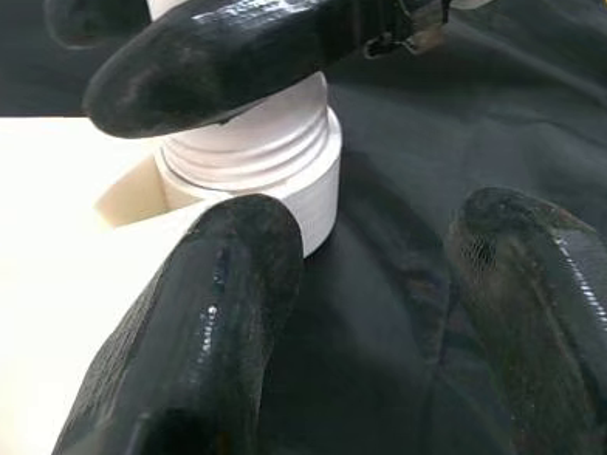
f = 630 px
> Identify whichever of the point at x=271, y=280 and the point at x=178, y=188 lies farther from the camera.
point at x=178, y=188
> Estimate the true distance between the point at x=189, y=328 and the point at x=198, y=350. Use cm. Number only.
0.3
> How far off is the point at x=271, y=280 from the point at x=403, y=444 in cm? Number only.
8.8
> Find the real distance, not the image one, between the point at x=516, y=166 and the point at x=397, y=336. Use cm. Number only.
8.7
> distance from camera to the point at x=198, y=350 in cm? Number only.
6.2
> How far back from the point at x=189, y=328 is the point at x=397, y=336 along the optical axis in cm? Number only.
10.9
